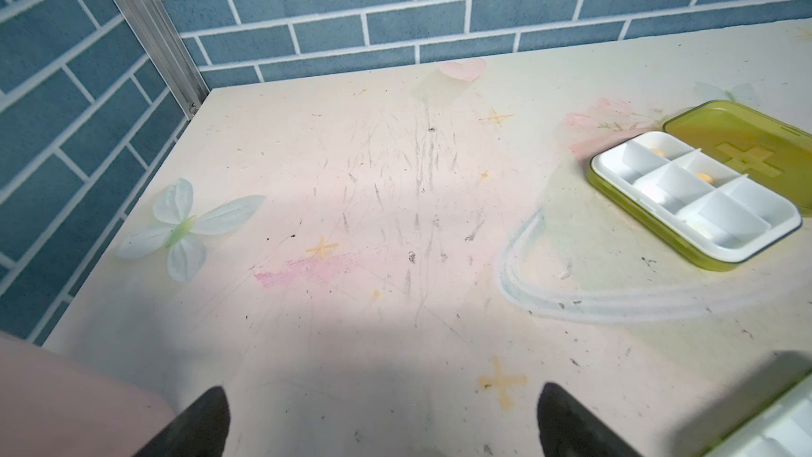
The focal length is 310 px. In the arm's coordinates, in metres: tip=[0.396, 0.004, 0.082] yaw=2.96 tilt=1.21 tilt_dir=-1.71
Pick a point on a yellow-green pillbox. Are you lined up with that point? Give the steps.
Yellow-green pillbox: at (691, 197)
Where the gripper would land if lowered vertically: (399, 436)
Gap right in the image ~ 0.193 m
Gap up in the image ~ 0.114 m
Image right, in the arm's axes = (cos(yaw), sin(yaw)) = (cos(2.96), sin(2.96)) = (-0.984, 0.181)
Image up, in the arm's axes = (-sin(yaw), cos(yaw)) = (-0.181, -0.984)
Move = gap right * image right + gap up * image up = 0.193 * (-0.984, 0.181) + 0.114 * (-0.181, -0.984) = (-0.211, -0.077) m
Goal = tip + move = (0.396, 0.004) + (-0.211, -0.077) = (0.185, -0.073) m
Length of the move = sqrt((-0.211)**2 + (-0.077)**2) = 0.225 m
Lined up (within 0.02 m)? 0.225 >= 0.02, so no
